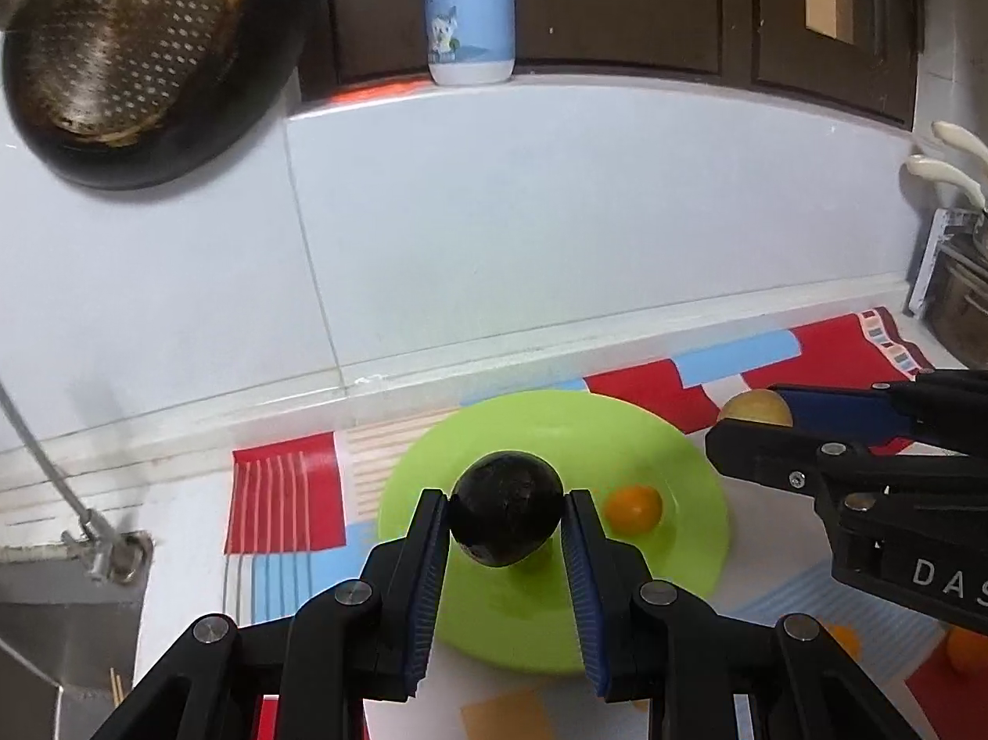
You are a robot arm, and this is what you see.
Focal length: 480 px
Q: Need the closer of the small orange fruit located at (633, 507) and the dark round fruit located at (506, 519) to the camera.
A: the dark round fruit
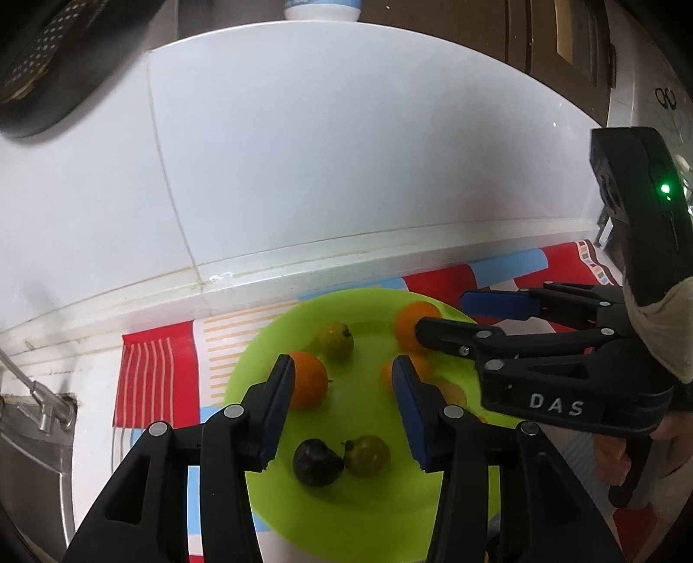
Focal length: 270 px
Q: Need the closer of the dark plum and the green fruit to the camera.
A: the dark plum
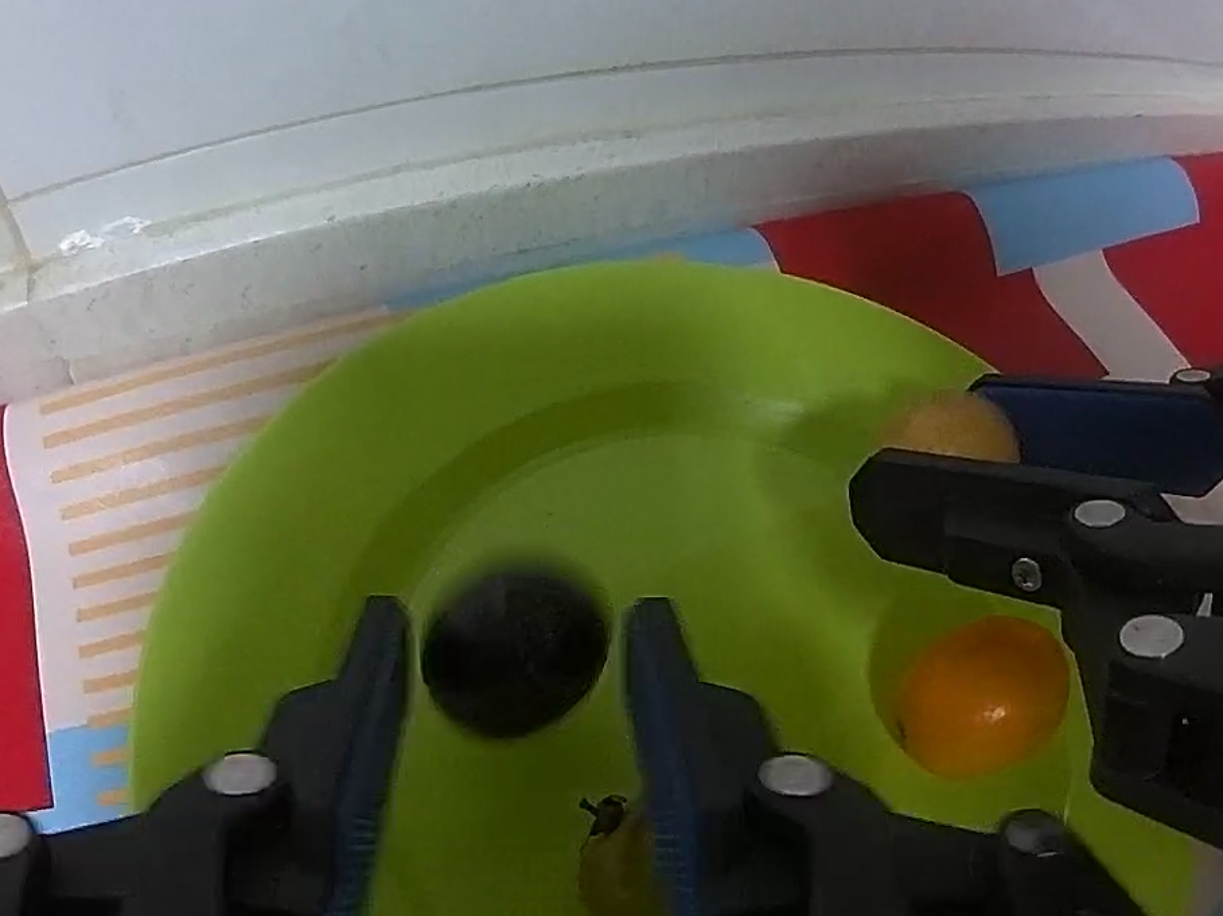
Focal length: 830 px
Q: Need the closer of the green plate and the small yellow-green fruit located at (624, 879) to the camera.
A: the small yellow-green fruit
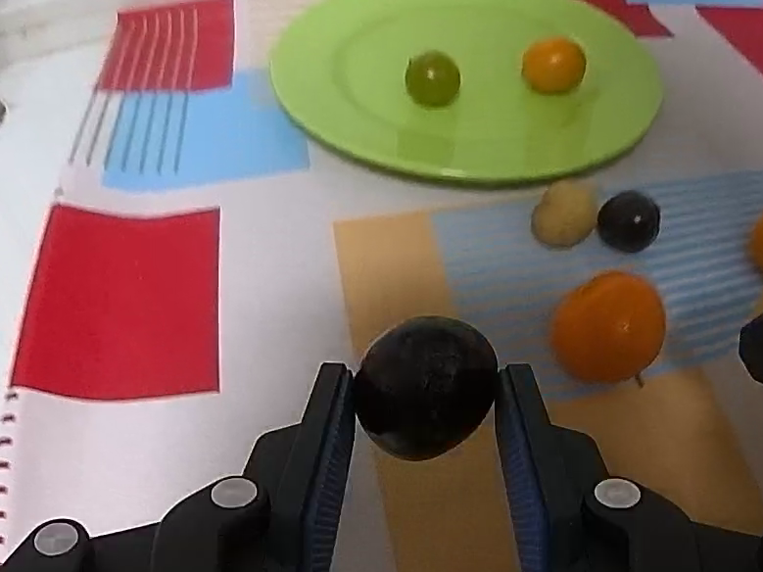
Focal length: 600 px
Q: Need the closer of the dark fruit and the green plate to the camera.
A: the dark fruit
